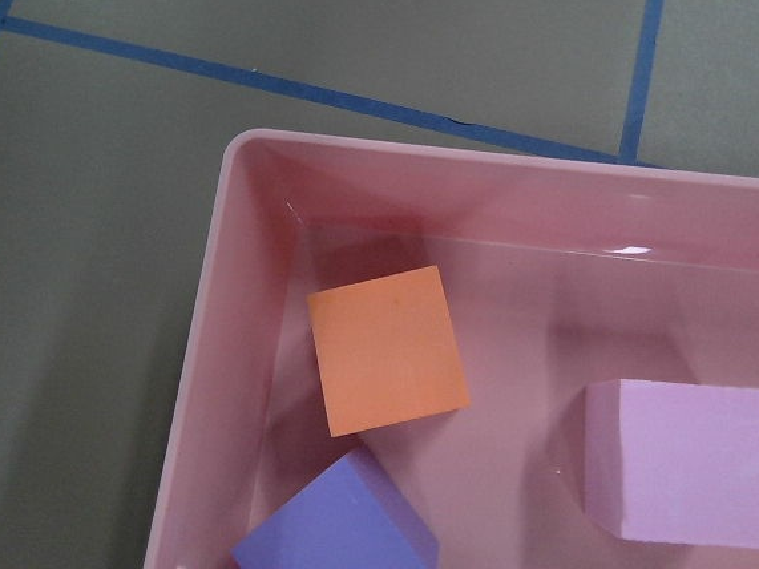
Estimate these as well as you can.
[request] Taking horizontal pixel position as a number rising toward the right, does the light pink cube seen at (677,452) score lower than the orange cube seen at (391,368)?
[reply] no
[request] Starting your eye at the orange cube seen at (391,368) in the image and moving it to the light pink cube seen at (677,452), does your gaze move left or right?
[reply] right
